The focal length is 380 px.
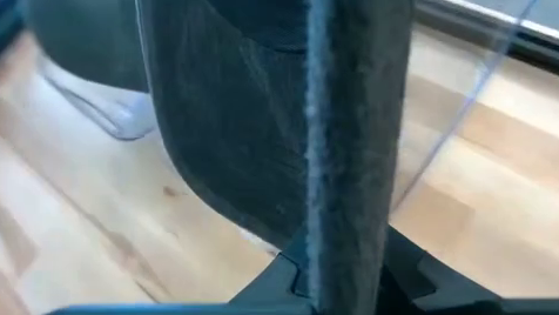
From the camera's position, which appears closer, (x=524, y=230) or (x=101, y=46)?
(x=524, y=230)

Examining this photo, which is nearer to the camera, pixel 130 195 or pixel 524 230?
pixel 524 230

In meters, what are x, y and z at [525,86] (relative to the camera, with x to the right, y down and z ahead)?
(0.216, -0.063, 0.317)

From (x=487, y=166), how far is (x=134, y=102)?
1.245ft

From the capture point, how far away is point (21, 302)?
0.401 meters

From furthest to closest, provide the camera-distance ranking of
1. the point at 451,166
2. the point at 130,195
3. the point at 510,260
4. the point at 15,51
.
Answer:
the point at 15,51
the point at 130,195
the point at 451,166
the point at 510,260

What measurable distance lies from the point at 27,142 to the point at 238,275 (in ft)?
1.082

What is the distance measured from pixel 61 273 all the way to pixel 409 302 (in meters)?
0.425

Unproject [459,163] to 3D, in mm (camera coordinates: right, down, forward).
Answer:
(154, 5, 312)

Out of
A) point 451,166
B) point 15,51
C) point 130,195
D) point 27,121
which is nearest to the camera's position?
point 451,166

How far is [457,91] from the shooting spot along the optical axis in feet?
1.100

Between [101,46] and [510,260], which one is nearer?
[510,260]

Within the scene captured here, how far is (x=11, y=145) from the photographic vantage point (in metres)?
0.495

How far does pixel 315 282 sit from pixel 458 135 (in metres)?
0.302

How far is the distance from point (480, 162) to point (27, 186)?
0.482 m

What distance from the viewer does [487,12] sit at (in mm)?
345

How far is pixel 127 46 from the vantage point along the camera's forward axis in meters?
0.346

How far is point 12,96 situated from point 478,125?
0.566 metres

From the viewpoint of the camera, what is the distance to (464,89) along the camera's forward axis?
333mm

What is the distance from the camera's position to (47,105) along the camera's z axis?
0.502 meters

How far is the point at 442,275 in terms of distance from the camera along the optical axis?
64 mm

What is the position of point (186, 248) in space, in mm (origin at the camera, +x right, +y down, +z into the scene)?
(-86, 86, 366)

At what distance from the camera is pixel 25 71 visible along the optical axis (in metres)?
0.543
